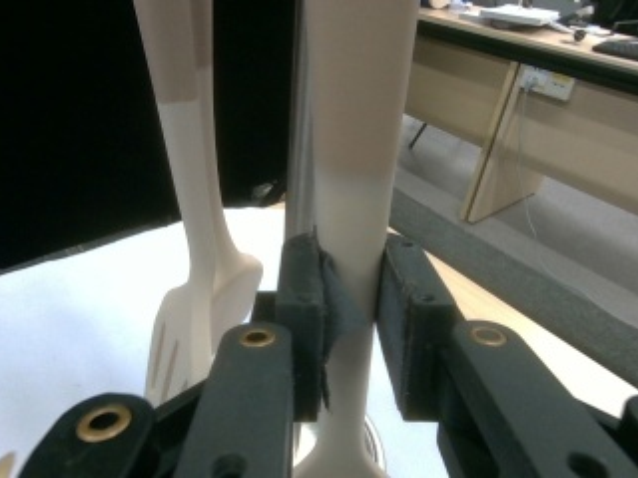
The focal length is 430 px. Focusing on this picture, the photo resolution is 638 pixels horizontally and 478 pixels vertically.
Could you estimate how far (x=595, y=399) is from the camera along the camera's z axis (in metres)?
0.415

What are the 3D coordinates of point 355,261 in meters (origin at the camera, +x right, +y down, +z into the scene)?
(0.008, 0.005, 0.090)

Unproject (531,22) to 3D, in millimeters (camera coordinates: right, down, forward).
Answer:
(806, -823, 1657)

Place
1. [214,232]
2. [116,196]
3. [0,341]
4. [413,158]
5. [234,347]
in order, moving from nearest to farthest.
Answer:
[234,347] → [214,232] → [0,341] → [116,196] → [413,158]

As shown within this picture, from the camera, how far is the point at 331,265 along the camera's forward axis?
9.2cm

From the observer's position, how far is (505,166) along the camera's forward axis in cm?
190.8

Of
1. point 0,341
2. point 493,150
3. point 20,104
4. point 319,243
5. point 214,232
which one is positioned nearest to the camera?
point 319,243

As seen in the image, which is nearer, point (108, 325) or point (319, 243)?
point (319, 243)

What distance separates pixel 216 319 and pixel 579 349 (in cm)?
153.1

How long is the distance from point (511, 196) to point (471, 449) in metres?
2.258

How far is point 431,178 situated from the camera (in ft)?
7.628

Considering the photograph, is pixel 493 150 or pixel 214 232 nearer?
pixel 214 232

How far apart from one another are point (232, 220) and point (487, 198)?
1655mm

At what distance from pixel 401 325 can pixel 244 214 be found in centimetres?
52.9

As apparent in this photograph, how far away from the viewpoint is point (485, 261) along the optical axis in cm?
177.2

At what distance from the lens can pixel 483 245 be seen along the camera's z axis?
1.867m

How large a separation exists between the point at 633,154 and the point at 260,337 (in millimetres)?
1735

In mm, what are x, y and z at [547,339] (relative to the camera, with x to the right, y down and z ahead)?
(246, 109, 472)

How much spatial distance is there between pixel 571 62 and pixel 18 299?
1.156m

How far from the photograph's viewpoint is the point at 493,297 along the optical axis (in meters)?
0.519

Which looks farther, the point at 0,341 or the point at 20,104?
the point at 20,104

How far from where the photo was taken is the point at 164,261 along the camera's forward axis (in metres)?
0.482

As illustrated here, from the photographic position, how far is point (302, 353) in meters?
0.075
